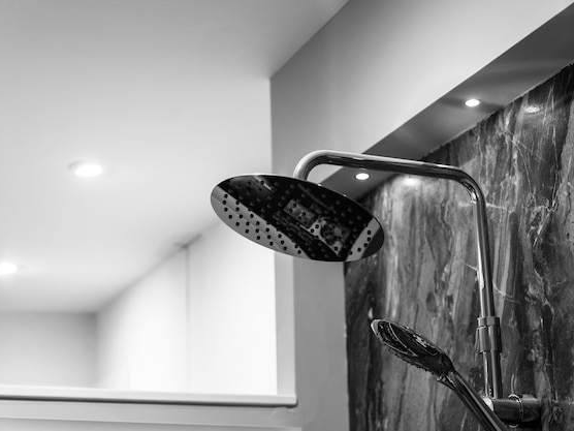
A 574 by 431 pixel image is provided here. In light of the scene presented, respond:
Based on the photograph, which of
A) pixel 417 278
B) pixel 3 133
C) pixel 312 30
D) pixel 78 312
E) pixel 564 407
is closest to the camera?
pixel 564 407

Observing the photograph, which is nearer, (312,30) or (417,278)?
(417,278)

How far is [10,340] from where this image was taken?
5.20m

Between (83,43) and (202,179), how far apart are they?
100 cm

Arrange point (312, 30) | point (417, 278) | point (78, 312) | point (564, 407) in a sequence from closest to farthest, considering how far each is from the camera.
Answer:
1. point (564, 407)
2. point (417, 278)
3. point (312, 30)
4. point (78, 312)

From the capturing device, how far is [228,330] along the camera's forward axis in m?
3.30

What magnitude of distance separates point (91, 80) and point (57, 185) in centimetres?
89

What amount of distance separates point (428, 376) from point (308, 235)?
62cm

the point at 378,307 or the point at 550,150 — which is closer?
the point at 550,150

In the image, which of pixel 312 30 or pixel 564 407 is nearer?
pixel 564 407

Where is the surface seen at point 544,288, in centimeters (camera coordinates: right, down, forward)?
(40, 11, 140)

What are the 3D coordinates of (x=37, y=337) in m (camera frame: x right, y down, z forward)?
(-1.46, 0.71, 5.25)

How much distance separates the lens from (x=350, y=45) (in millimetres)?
1926

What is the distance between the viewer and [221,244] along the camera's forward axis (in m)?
3.44

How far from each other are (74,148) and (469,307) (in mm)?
1582

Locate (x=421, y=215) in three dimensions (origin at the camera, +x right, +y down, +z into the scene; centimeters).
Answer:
(27, 0, 178)

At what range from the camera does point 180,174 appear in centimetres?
301

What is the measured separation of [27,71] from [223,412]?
1.00 metres

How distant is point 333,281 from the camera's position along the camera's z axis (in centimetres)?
207

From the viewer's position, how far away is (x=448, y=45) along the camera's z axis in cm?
155

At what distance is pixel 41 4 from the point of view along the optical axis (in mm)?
1957

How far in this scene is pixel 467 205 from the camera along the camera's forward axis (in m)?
1.63

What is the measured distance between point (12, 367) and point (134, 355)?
1158 millimetres
